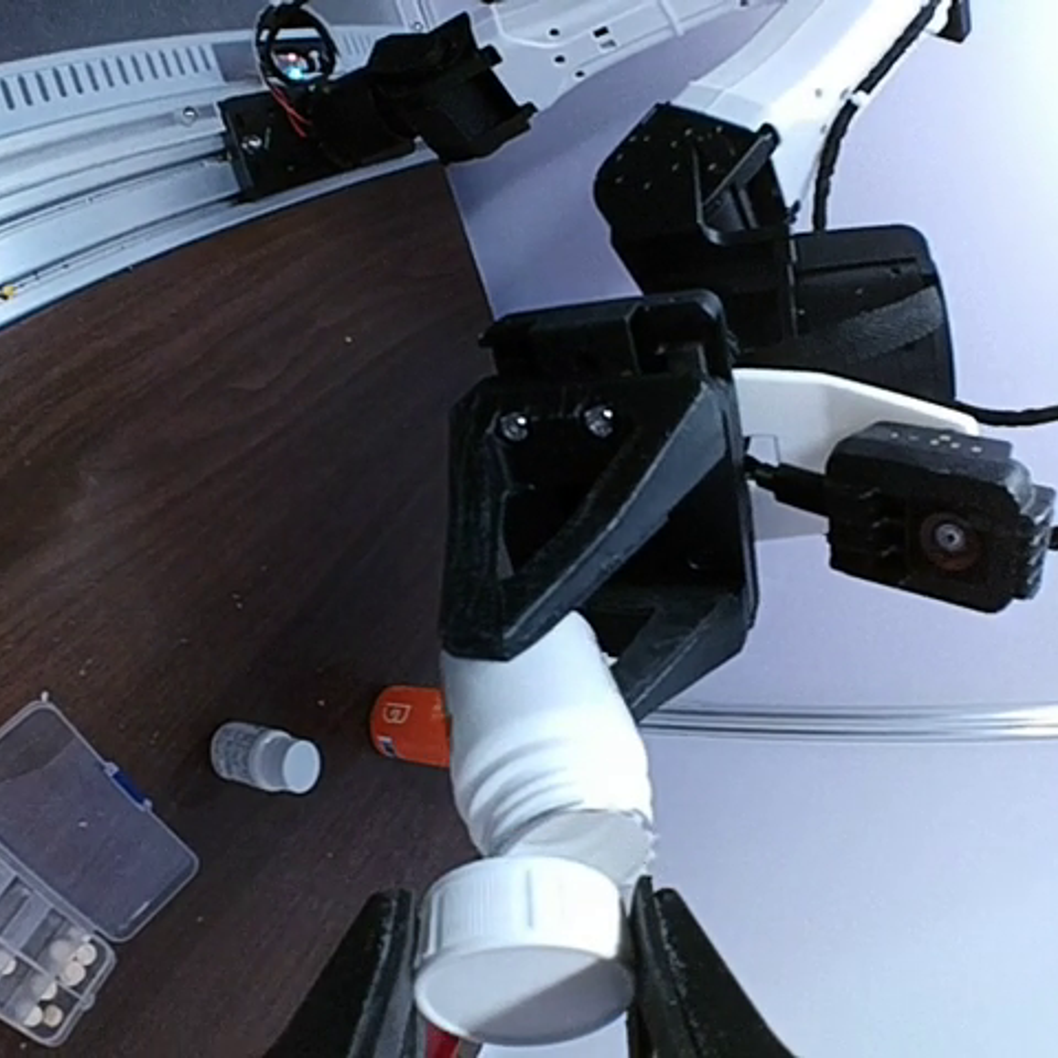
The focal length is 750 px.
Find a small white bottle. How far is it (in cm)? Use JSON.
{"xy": [274, 761], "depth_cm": 35.8}
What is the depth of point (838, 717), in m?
0.849
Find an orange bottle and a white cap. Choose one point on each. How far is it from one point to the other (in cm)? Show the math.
Orange bottle: at (406, 717), depth ≈ 48.5 cm
White cap: at (525, 942), depth ≈ 7.5 cm
Gap across the image ≈ 11.1 cm
Depth gap = 48.5 − 7.5 = 41.0 cm
Total distance = √(gap across the image² + depth gap²) = √(11.1² + 41.0²) = 42.5 cm
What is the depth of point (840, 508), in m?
0.166
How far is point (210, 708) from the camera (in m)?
0.384
